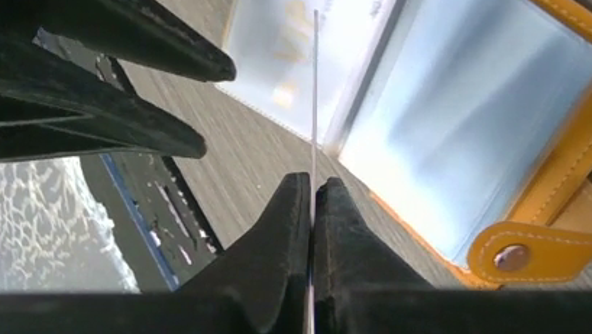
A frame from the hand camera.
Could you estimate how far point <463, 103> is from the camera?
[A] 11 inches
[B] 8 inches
B
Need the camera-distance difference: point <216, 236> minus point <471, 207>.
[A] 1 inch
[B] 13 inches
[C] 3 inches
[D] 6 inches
D
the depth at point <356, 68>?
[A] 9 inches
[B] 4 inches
A
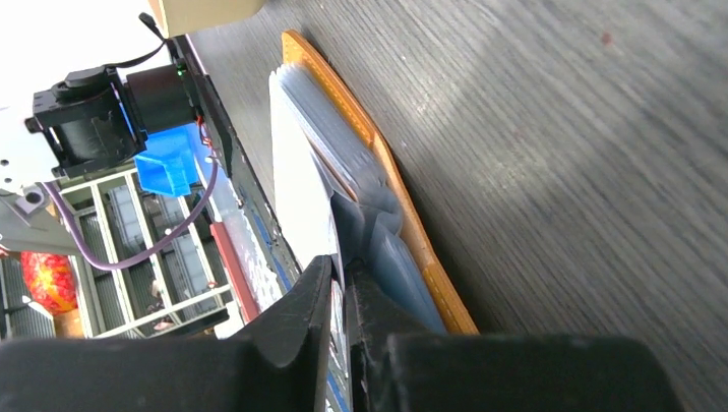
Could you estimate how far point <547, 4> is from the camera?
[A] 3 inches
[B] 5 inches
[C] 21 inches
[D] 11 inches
A
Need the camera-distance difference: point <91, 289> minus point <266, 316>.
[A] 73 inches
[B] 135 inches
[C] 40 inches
B
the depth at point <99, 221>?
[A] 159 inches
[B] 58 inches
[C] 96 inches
A
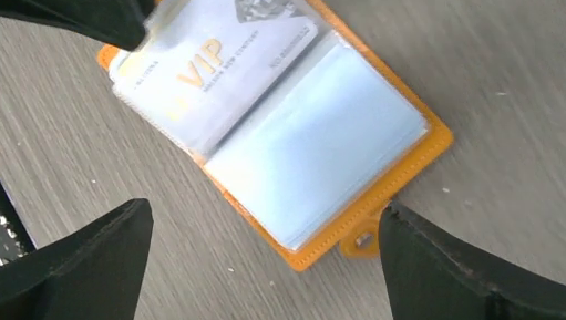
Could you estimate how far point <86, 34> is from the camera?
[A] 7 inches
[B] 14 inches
A
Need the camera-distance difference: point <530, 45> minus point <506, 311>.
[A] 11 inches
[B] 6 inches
B
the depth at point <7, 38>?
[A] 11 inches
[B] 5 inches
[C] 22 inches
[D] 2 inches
A
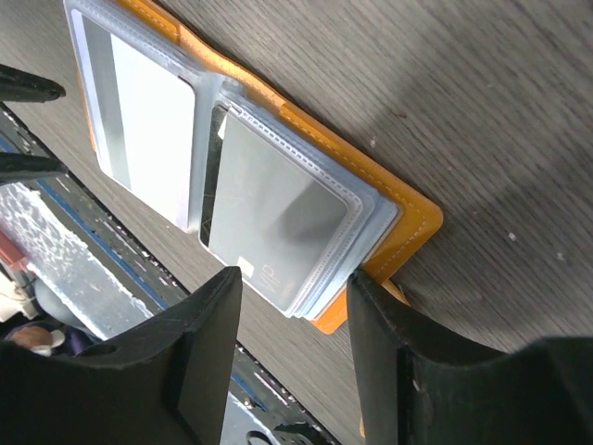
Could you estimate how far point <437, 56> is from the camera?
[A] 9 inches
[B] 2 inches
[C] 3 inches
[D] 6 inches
C
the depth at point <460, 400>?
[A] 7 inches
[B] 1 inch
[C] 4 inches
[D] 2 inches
D
